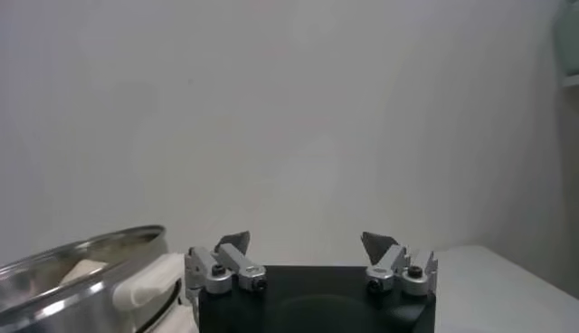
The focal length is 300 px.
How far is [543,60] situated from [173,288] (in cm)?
73.3

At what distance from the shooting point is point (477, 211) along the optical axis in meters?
0.586

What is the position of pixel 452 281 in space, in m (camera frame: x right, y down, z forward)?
(0.269, 0.192, 0.495)

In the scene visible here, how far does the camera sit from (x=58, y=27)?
60.1 centimetres

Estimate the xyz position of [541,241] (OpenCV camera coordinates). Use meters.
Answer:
(0.495, 0.146, 0.585)

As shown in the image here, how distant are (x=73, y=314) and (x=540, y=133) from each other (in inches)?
29.67

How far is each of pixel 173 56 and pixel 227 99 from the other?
0.140 metres

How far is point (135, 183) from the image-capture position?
61.8 centimetres

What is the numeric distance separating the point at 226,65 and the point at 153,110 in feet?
0.581

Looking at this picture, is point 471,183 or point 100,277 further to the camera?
point 471,183

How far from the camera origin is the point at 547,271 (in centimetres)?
59.1

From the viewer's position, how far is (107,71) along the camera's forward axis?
1.974 ft

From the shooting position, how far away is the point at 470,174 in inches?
22.86

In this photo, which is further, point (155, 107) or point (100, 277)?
point (155, 107)

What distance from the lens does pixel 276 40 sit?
1.893 ft

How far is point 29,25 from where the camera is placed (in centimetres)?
60.5

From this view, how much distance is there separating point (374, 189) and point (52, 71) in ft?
2.312

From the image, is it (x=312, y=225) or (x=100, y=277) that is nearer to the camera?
(x=100, y=277)

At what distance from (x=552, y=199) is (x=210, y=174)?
681mm

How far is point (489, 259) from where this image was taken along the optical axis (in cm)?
53.3

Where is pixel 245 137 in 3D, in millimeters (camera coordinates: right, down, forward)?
(-95, -60, 596)
